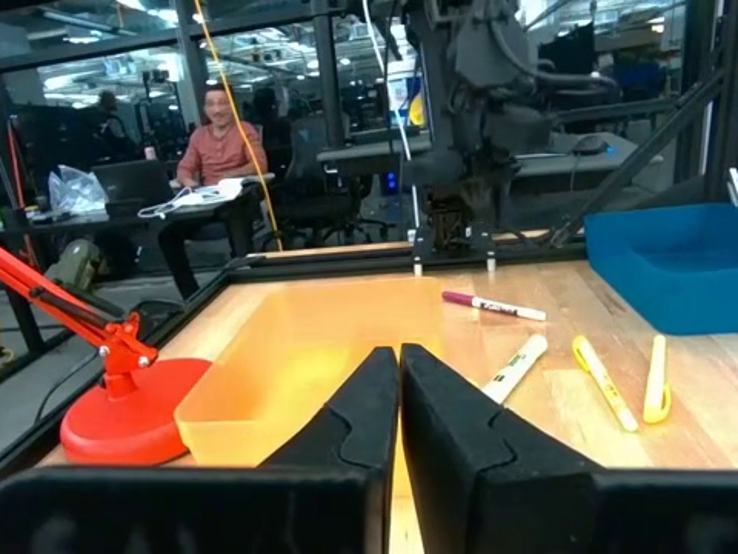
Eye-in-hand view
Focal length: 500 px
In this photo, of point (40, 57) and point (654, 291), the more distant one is point (40, 57).
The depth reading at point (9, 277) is 41.7 cm.
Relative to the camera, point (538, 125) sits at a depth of 51.2 cm.
